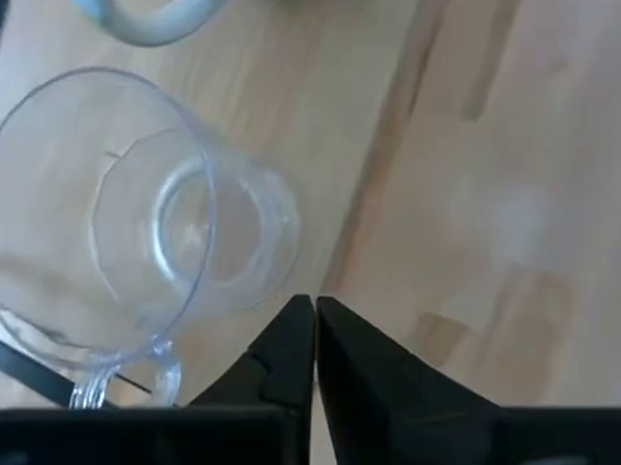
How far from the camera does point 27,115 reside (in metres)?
0.23

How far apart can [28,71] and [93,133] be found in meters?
0.06

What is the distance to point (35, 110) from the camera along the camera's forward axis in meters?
0.23

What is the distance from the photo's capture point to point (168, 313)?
211 millimetres

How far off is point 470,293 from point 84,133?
0.889 ft

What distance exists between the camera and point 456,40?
1.108ft

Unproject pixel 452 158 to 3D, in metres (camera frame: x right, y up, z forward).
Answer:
(0.102, 0.053, 0.336)

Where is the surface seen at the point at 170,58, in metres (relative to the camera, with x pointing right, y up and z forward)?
(-0.069, 0.085, 0.215)

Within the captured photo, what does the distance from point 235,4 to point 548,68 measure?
232 millimetres

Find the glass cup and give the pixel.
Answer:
(131, 225)

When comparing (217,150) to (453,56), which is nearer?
(217,150)

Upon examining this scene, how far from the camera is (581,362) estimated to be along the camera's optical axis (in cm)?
31.5

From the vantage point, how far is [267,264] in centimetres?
20.2

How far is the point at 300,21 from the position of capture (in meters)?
0.20

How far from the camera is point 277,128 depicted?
8.00 inches

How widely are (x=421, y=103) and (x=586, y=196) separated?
128 millimetres

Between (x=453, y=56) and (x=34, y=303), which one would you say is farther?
(x=453, y=56)

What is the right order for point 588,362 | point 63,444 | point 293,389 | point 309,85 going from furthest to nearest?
1. point 588,362
2. point 309,85
3. point 293,389
4. point 63,444
